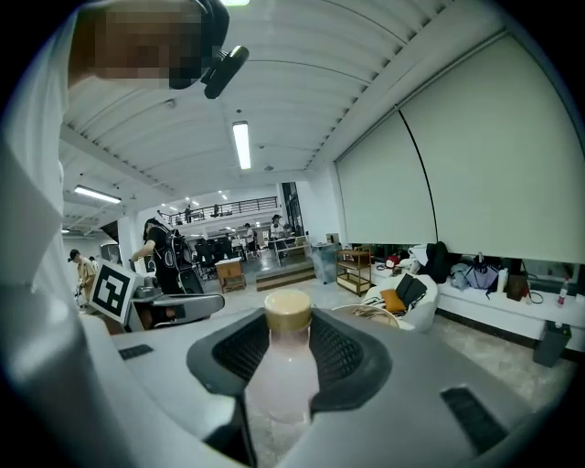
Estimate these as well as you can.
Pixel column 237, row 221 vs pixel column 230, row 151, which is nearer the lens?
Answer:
pixel column 230, row 151
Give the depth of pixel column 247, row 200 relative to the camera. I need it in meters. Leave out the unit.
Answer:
4.89
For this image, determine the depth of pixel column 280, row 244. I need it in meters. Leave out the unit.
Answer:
3.91
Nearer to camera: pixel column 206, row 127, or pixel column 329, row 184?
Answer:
pixel column 206, row 127
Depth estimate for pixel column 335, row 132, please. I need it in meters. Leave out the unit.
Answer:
2.04
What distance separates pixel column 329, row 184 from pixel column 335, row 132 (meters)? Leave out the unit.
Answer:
1.04
